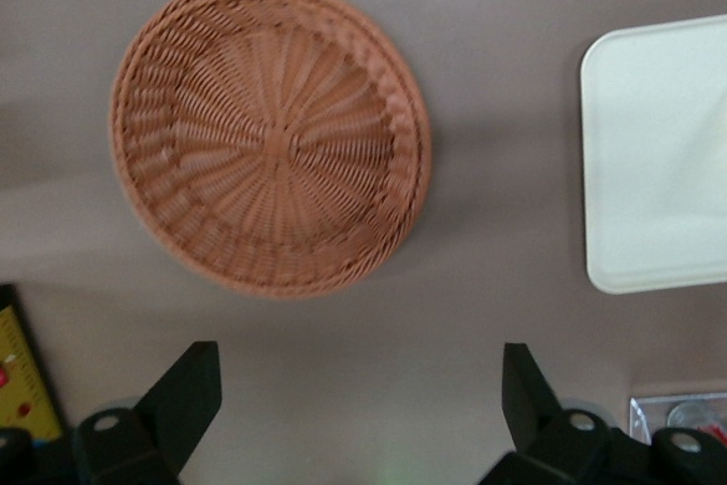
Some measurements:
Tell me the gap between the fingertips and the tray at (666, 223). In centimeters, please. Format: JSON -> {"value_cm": 43.7}
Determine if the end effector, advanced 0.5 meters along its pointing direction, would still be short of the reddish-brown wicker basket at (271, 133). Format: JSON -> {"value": false}
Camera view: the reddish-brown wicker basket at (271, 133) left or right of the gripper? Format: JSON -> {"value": "left"}
